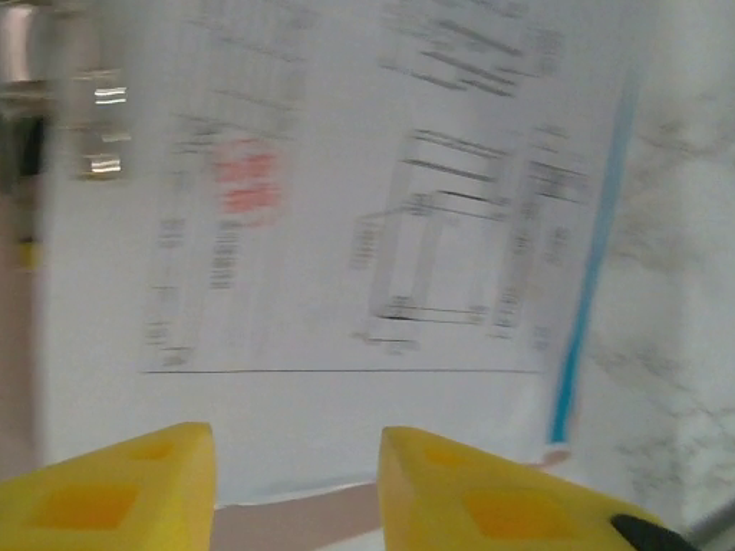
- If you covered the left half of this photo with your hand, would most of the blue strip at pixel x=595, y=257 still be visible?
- yes
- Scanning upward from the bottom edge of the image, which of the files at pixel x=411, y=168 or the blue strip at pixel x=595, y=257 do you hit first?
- the blue strip
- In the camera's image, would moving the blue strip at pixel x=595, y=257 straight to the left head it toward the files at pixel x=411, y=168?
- yes
